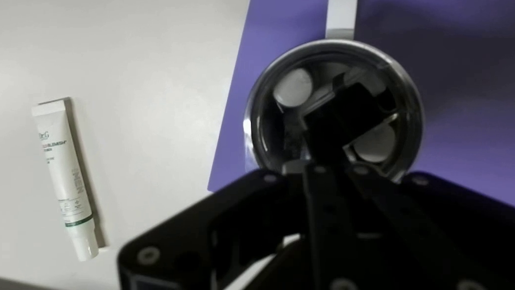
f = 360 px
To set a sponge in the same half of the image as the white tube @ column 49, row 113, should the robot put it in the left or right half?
left
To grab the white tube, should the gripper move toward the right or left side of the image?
left
